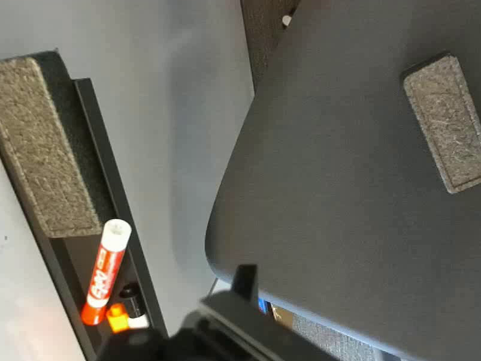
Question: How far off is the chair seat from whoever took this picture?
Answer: 48.3 cm

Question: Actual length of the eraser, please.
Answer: 13.7 cm

